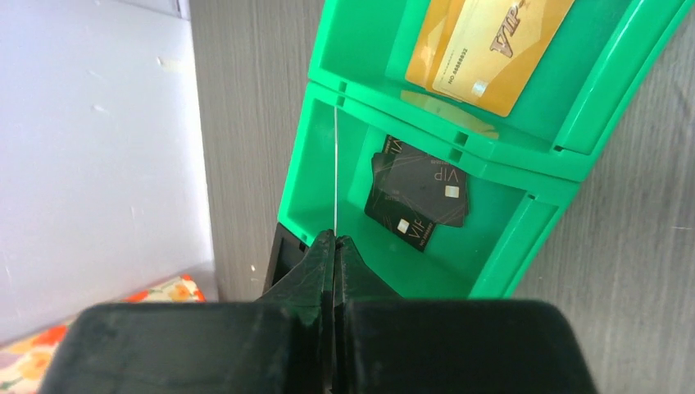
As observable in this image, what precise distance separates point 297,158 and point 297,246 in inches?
2.85

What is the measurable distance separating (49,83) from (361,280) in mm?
481

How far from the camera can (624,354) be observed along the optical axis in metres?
0.220

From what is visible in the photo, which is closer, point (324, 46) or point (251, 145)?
point (324, 46)

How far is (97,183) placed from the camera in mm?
448

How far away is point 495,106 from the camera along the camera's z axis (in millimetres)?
237

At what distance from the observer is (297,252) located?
296 mm

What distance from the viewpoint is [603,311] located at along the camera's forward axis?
224 mm

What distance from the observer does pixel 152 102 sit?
0.484 metres

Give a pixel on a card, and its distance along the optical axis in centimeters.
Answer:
(334, 164), 29.6 centimeters

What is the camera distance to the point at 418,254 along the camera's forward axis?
29.3 centimetres

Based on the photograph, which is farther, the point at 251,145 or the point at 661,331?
the point at 251,145

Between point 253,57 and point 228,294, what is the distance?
343 mm

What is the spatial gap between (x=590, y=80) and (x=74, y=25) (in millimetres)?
514

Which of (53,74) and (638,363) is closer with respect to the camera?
(638,363)

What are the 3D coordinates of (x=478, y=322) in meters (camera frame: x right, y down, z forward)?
(0.013, 0.011, 0.033)

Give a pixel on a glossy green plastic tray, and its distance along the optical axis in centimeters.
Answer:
(524, 206), 20.2 centimeters

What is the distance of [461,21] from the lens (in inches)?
9.40

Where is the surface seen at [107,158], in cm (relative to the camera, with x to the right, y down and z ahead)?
(-30.3, -5.5, 45.3)
